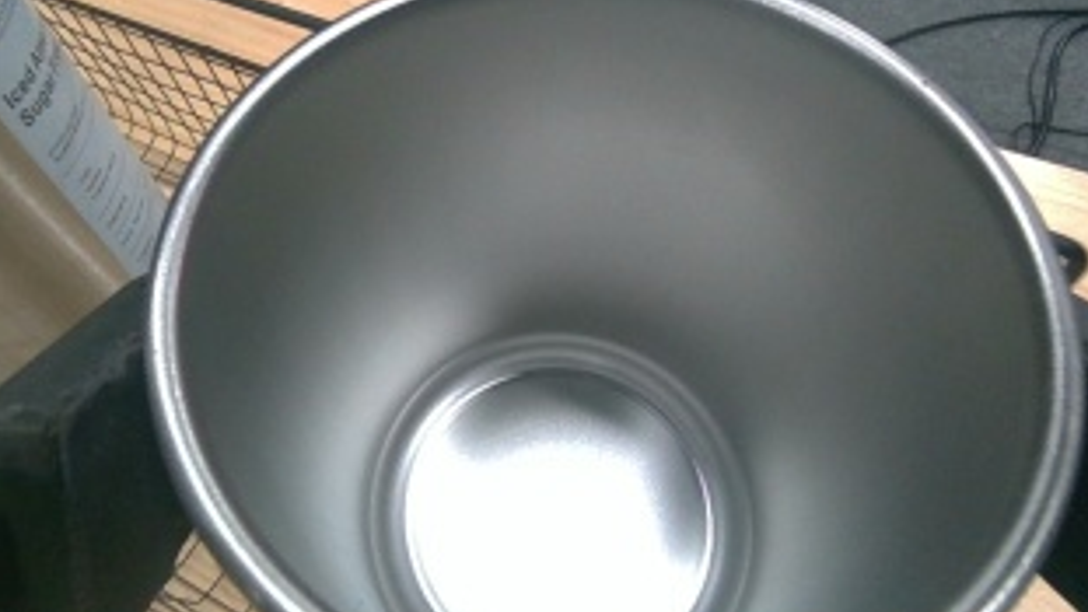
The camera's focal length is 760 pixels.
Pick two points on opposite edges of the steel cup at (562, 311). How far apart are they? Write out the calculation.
True size ≈ 7.9 cm
Opposite edges: (152, 311), (1068, 311)
Apparent size = 1068 − 152 = 916 px
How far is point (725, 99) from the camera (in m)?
0.090
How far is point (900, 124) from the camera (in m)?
0.079
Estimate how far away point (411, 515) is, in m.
0.104
